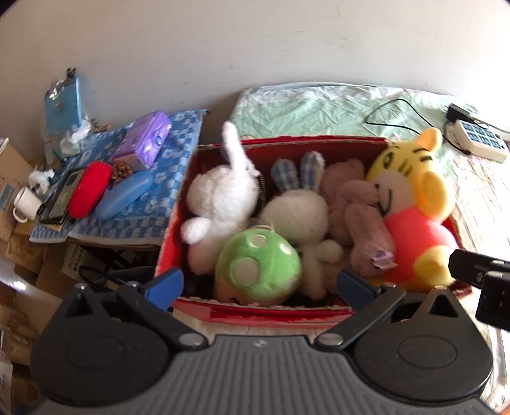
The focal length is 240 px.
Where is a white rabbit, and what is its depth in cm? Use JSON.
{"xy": [220, 204], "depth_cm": 22.3}
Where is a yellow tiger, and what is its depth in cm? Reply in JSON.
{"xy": [411, 204], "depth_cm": 19.0}
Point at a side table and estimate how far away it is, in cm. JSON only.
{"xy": [159, 204], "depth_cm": 42.4}
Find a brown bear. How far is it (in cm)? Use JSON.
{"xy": [354, 211], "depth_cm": 21.4}
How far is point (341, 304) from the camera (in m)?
0.222
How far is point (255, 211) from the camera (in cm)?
26.4
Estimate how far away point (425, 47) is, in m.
0.403
